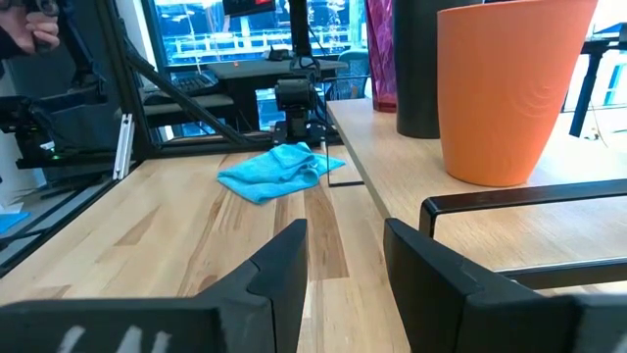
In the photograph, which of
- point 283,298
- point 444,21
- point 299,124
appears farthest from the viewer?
point 299,124

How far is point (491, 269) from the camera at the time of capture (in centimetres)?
13.4

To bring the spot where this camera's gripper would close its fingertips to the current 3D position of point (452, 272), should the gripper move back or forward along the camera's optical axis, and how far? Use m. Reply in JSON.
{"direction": "back", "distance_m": 0.041}

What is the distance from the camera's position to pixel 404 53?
0.282m

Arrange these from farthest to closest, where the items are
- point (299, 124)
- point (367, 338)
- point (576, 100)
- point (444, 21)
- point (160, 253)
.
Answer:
point (576, 100), point (299, 124), point (160, 253), point (367, 338), point (444, 21)

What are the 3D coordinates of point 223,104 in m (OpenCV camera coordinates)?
(-0.324, -0.246, 1.072)

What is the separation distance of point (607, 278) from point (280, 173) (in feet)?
1.631

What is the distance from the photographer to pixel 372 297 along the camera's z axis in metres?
0.323

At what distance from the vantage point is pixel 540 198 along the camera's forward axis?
0.121 meters

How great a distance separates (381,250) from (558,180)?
215 mm

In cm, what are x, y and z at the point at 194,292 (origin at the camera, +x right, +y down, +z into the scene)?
(-13.5, 12.4, 34.1)

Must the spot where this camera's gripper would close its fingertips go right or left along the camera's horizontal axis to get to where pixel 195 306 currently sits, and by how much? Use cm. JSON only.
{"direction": "left", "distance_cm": 2.4}

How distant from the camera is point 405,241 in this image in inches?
3.41

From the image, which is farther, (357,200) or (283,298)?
(357,200)

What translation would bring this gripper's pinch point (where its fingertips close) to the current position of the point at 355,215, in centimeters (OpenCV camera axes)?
(4.2, 3.7, 36.0)

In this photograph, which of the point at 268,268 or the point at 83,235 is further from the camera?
the point at 83,235

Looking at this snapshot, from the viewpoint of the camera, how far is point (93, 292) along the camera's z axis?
34.7 cm

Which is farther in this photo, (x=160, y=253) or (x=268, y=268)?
(x=160, y=253)

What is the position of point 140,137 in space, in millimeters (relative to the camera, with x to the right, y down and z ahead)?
(-411, -91, 724)

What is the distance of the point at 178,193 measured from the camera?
0.569 metres

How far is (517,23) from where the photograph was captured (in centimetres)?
15.2

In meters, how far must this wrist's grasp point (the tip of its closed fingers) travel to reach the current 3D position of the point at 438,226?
0.035

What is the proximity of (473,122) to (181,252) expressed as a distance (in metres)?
0.372

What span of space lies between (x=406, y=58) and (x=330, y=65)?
961mm

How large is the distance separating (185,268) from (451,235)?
0.328 meters

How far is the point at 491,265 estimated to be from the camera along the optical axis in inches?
5.35

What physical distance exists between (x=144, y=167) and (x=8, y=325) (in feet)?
2.477
